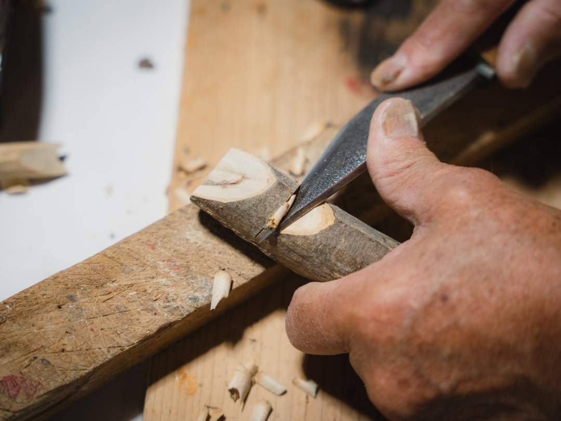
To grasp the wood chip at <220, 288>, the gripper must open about 0.2 in.
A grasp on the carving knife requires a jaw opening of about 0.8 in.
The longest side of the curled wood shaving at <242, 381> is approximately 0.6 in.
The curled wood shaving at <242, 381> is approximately 0.3 in in width.
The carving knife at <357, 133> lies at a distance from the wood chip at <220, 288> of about 2.8 in.
